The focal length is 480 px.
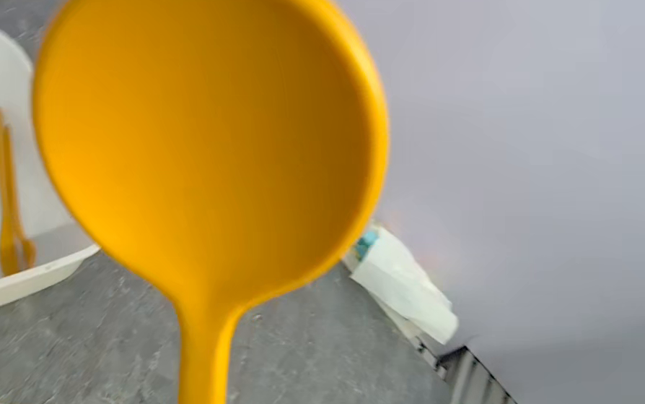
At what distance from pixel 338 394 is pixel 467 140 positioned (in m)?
0.321

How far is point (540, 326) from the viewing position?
705 millimetres

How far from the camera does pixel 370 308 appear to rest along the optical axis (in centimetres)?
65.3

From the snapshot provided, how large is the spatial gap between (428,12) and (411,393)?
1.348 ft

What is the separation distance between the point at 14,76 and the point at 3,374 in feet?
0.851

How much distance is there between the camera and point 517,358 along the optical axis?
2.401ft

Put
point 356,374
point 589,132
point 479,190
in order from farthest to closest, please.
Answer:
point 479,190
point 589,132
point 356,374

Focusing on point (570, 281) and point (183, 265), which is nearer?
point (183, 265)

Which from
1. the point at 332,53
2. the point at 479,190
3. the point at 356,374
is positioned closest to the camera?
the point at 332,53

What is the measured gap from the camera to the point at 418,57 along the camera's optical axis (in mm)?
639

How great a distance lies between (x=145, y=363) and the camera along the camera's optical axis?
1.283 feet

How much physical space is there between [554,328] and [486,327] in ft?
0.243

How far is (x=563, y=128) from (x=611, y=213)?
0.103m

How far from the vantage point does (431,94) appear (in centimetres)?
64.8

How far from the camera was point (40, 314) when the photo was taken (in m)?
0.349

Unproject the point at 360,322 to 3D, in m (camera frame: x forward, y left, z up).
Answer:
(0.621, -0.040, -0.139)

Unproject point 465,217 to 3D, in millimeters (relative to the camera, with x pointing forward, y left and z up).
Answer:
(686, -168, -21)

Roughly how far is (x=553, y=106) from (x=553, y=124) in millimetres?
18

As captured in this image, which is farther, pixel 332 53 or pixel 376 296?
pixel 376 296

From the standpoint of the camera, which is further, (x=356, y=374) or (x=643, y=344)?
(x=643, y=344)

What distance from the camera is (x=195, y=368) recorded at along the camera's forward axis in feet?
0.226

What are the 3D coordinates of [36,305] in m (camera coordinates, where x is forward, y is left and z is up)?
(0.351, 0.233, -0.078)

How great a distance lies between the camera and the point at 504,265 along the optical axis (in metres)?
0.692
